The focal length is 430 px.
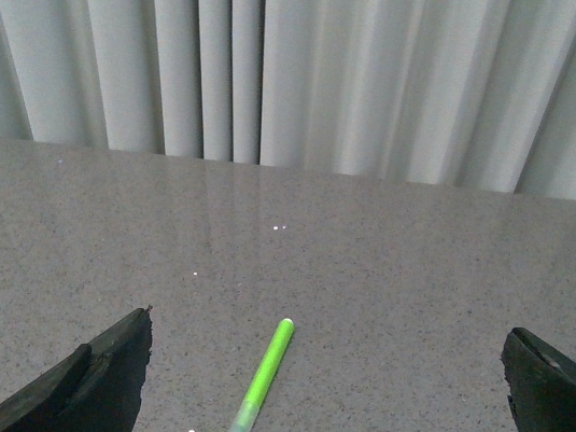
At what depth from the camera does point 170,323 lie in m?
0.412

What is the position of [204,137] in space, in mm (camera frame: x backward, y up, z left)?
(-734, 132, 142)

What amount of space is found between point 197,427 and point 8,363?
7.12 inches

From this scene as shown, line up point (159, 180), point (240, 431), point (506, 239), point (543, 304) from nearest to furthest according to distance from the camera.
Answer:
point (240, 431) → point (543, 304) → point (506, 239) → point (159, 180)

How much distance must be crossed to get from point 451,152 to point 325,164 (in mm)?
202

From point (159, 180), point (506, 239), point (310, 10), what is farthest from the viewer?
point (159, 180)

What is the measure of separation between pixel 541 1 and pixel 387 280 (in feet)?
1.437

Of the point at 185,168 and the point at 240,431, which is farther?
the point at 185,168

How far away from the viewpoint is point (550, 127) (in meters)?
0.674

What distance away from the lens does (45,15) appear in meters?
0.679

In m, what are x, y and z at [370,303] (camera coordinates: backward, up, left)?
(-0.449, -0.092, -0.087)

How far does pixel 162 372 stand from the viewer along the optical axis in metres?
0.361

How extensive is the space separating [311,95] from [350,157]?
0.385 ft

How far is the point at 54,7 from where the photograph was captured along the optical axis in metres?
0.680

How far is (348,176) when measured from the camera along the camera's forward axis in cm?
71.8

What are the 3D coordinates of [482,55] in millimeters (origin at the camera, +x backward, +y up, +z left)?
(-615, 227, -276)

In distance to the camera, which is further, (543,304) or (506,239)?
(506,239)

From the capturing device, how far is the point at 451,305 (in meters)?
0.451

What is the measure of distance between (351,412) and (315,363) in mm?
55

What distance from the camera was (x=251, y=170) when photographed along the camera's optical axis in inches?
28.43

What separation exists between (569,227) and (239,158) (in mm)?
510

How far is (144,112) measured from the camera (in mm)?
738

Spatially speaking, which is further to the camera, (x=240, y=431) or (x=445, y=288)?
(x=445, y=288)
